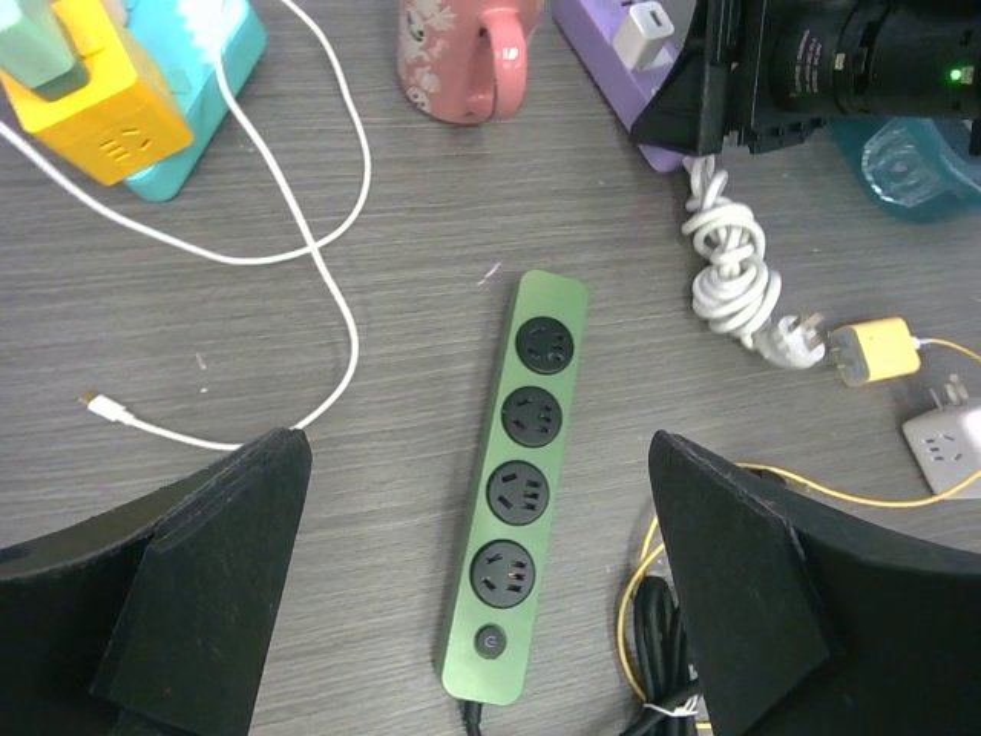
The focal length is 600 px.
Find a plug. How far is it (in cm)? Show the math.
Location: (874, 351)
Opposite edges: (868, 322), (881, 379)
Apparent size = √((881 − 868)² + (379 − 322)²) = 58 px
Real size ≈ 4.0 cm
Depth = focal length × real size / apparent size = 600 × 4.0 / 58 = 41.4 cm
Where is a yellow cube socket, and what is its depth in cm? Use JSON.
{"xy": [117, 126], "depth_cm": 30.4}
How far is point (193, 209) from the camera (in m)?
0.375
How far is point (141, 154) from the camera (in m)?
0.330
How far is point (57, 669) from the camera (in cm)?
6.3
